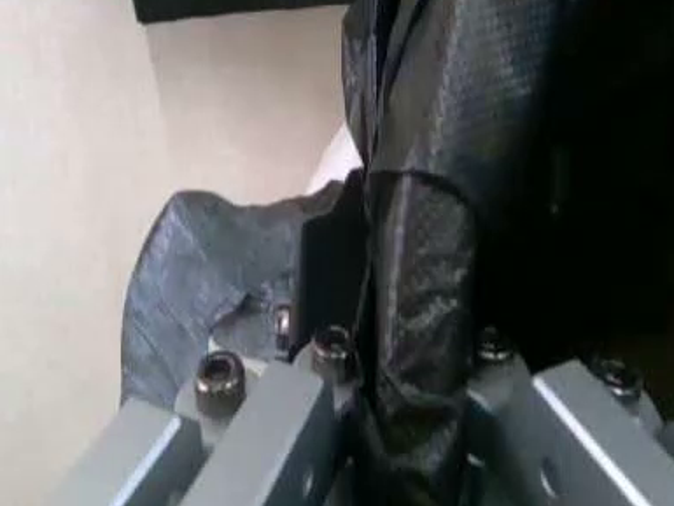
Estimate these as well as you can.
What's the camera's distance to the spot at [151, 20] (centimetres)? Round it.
33 centimetres
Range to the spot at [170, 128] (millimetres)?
389 millimetres
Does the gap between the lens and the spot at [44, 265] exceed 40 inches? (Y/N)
N
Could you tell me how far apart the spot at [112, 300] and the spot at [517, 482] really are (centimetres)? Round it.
40 centimetres
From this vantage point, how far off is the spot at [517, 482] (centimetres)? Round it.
9 centimetres
